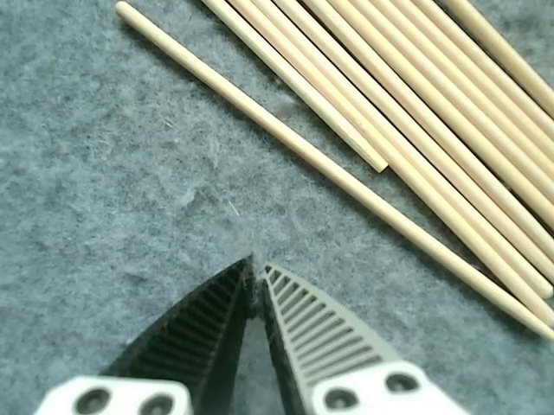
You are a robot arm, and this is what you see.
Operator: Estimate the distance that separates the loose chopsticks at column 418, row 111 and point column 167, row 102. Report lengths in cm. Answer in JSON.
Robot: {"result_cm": 8.9}
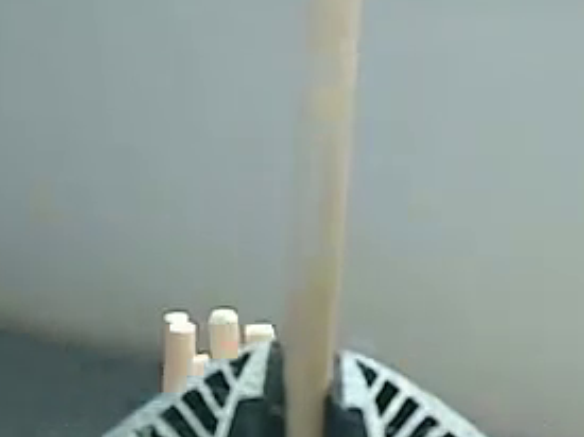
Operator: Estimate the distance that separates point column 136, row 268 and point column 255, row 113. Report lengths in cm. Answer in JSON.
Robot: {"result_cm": 12.3}
